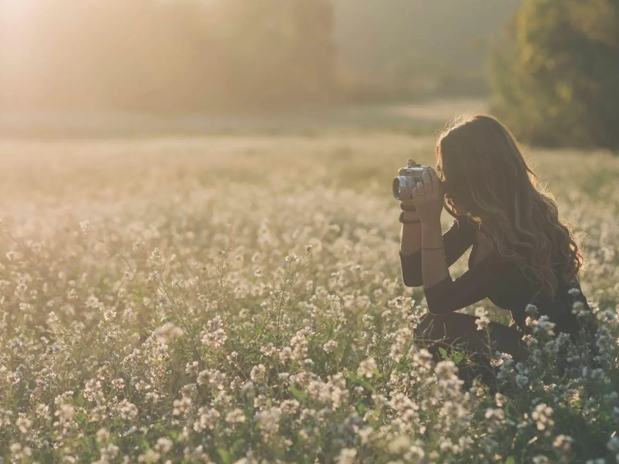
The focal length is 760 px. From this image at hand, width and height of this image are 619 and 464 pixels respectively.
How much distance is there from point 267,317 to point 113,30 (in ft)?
237

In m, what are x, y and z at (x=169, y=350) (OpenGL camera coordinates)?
(-0.88, -0.75, -4.75)

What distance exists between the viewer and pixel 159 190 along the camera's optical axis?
16.1 metres

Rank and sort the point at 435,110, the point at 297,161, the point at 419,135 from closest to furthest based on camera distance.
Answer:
1. the point at 297,161
2. the point at 419,135
3. the point at 435,110

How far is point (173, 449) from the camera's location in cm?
392

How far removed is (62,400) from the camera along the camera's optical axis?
3922 mm

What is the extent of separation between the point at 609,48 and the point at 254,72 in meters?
48.4

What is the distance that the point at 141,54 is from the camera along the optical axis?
72.5 meters

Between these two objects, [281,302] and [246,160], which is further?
[246,160]

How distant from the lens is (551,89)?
3406 centimetres

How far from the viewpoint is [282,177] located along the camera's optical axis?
19.3 meters

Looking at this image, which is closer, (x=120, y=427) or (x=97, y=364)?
(x=120, y=427)

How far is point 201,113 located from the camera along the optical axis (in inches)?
2709

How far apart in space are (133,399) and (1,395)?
81 centimetres

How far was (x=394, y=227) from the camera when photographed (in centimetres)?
1061

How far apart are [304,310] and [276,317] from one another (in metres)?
0.56

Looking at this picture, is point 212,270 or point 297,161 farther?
point 297,161

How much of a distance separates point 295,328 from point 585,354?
6.04 ft

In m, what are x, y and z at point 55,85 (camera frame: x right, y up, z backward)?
(-22.22, 12.81, -66.20)

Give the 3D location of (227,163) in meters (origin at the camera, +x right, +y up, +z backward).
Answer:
(-2.48, 2.07, -22.98)

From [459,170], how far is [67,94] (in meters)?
67.1

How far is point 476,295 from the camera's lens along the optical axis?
4365 mm

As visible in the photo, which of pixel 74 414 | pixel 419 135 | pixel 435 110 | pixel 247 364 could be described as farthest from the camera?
pixel 435 110
